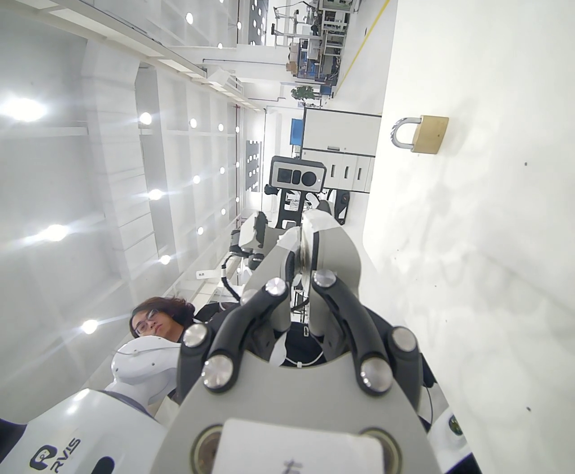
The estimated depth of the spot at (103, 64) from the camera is 2738 mm.
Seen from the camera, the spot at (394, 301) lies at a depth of 355 mm.
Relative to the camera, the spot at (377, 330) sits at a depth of 68 mm.
